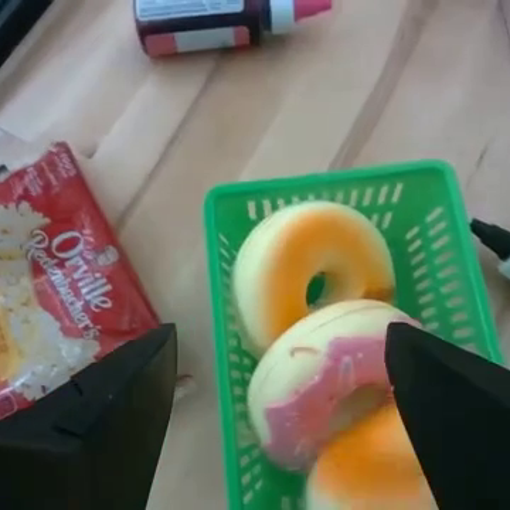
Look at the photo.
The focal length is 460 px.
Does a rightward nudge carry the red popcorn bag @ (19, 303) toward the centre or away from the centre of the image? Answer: toward the centre
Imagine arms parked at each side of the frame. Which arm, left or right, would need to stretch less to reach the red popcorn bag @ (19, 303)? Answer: left
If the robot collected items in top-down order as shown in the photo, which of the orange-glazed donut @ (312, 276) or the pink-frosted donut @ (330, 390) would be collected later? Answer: the pink-frosted donut
